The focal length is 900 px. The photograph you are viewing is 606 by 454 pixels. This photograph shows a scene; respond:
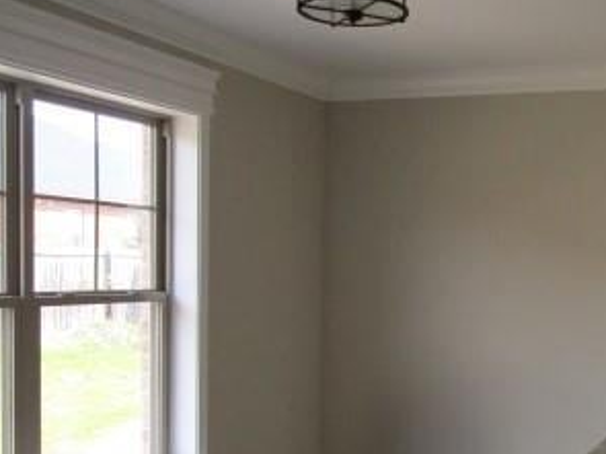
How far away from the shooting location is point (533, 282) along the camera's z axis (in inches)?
169

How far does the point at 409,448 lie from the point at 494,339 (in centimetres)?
74

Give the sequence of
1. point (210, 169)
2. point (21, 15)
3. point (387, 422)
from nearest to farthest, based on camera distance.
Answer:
point (21, 15) → point (210, 169) → point (387, 422)

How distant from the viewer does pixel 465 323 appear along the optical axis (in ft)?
14.7

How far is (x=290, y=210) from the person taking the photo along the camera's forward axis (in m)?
4.57

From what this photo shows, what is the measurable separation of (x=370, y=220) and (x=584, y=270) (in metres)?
1.17

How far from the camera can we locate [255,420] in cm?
428

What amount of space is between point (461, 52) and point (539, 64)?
1.42 ft

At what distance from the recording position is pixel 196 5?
3.53 metres

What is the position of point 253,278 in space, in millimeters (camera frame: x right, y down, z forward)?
(-225, 245, 4259)

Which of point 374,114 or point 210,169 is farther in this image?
point 374,114

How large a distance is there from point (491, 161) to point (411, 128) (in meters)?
0.47

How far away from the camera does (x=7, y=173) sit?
3197mm

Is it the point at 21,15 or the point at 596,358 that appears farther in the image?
the point at 596,358

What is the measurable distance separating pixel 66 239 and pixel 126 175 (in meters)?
0.43

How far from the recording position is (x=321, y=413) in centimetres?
483

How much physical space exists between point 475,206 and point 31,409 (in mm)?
2316

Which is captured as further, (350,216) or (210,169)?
(350,216)

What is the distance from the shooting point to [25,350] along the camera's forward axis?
10.6ft

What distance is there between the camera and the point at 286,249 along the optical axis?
453cm

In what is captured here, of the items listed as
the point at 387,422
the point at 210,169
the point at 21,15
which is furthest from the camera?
the point at 387,422

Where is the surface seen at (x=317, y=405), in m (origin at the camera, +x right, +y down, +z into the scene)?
(0.08, 0.97, 4.80)

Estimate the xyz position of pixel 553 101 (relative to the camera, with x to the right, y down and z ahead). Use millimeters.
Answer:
(1212, -607, 4301)
